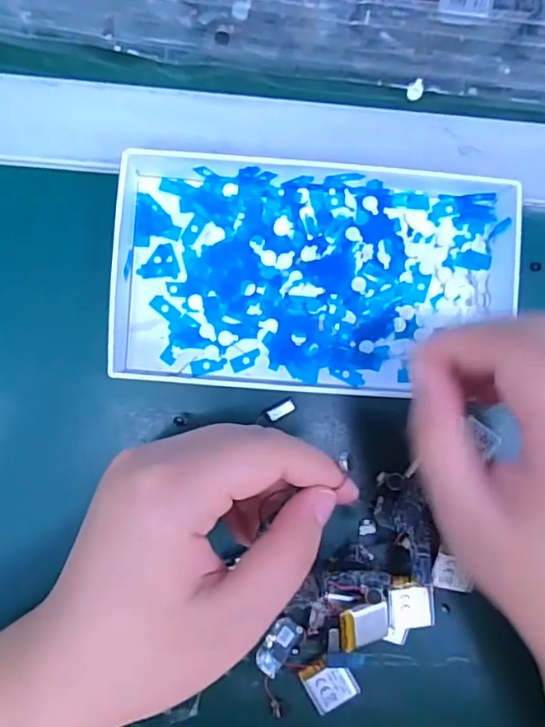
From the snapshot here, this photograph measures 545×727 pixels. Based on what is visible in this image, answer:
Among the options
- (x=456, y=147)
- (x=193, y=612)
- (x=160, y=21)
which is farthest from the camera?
(x=456, y=147)

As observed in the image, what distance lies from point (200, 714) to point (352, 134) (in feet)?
0.932

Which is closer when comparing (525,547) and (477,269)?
(525,547)

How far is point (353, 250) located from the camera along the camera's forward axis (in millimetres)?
266

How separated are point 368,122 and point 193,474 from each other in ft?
0.650

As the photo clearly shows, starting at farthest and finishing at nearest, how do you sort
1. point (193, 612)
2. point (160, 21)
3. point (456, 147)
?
point (456, 147) > point (160, 21) > point (193, 612)

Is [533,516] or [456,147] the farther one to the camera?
[456,147]

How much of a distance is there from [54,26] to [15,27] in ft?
0.061

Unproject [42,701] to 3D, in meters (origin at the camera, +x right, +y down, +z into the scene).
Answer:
(-0.072, 0.106, 0.172)

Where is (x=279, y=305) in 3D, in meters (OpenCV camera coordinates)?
(0.003, -0.027, 0.264)

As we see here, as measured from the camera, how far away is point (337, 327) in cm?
26.6

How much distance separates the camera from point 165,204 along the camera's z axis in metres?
0.264

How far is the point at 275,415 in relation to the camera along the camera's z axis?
263mm

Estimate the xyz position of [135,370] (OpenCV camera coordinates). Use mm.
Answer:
(-64, 4, 261)

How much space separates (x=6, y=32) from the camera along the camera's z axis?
258mm

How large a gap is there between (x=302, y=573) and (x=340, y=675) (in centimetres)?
11.2

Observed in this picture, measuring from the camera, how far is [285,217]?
0.866 feet

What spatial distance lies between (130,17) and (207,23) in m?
0.034

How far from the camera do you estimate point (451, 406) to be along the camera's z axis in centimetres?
19.6

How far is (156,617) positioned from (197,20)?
0.767 ft

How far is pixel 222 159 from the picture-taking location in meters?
0.252

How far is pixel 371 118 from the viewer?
0.276 meters
